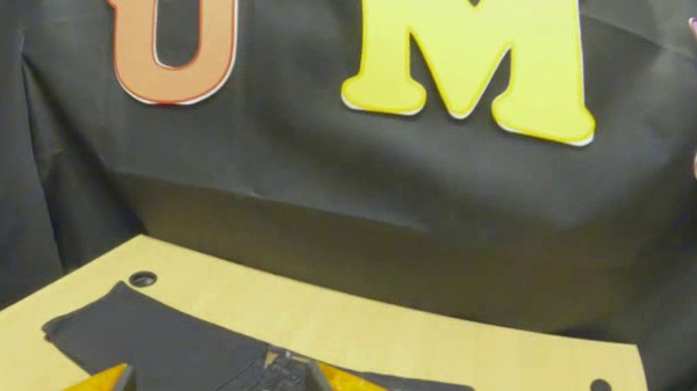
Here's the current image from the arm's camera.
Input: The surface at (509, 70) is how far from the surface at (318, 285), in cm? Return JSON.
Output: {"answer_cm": 51.3}
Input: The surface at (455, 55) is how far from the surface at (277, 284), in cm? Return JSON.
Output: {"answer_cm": 51.7}
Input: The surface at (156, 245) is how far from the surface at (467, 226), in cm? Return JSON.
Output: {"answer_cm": 61.8}
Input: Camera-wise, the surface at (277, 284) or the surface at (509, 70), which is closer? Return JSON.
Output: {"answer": "surface at (509, 70)"}
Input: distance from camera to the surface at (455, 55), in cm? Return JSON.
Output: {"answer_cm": 44.9}
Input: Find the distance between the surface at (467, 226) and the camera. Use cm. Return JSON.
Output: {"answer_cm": 52.5}
